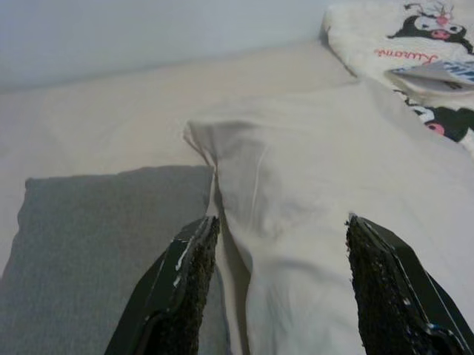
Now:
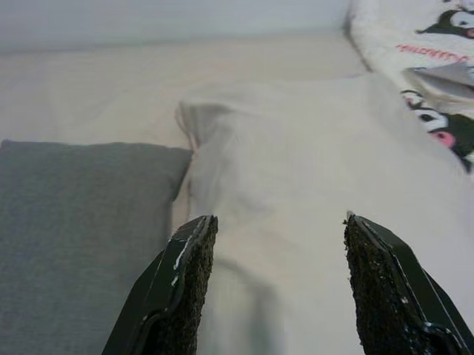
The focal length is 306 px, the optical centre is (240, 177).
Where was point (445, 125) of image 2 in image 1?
[433, 117]
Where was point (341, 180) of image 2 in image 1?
[376, 176]
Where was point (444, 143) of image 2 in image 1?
[439, 133]
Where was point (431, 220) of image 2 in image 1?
[459, 201]
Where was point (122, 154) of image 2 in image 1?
[156, 178]
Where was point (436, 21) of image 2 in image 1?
[402, 26]
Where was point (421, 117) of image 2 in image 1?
[410, 113]
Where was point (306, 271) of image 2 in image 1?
hidden
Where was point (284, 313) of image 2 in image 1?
hidden
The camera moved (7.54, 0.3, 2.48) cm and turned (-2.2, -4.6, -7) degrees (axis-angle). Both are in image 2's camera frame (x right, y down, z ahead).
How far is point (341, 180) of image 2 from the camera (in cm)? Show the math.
Same point in image 1: (376, 176)
Lens distortion: small
Without the rotation = (376, 176) rotated by (2.2, 4.6, 7) degrees = (406, 183)
Shift in x = 406 - 341 = 65 px
Pixels from centre = 406 - 240 = 166 px
Depth = (focal length * move right - pixels from centre * move ahead) / shift = (306 * 7.54 - 166 * 2.48) / 65 = (2307.24 - 411.68) / 65 = 1895.56 / 65 = 29.2 cm
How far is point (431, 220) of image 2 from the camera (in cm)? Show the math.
Same point in image 1: (459, 201)
Lens distortion: small
Without the rotation = (459, 201) rotated by (2.2, 4.6, 7) degrees = (493, 220)
Shift in x = 493 - 431 = 62 px
Pixels from centre = 493 - 240 = 253 px
Depth = (focal length * move right - pixels from centre * move ahead) / shift = (306 * 7.54 - 253 * 2.48) / 62 = (2307.24 - 627.44) / 62 = 1679.8 / 62 = 27.1 cm
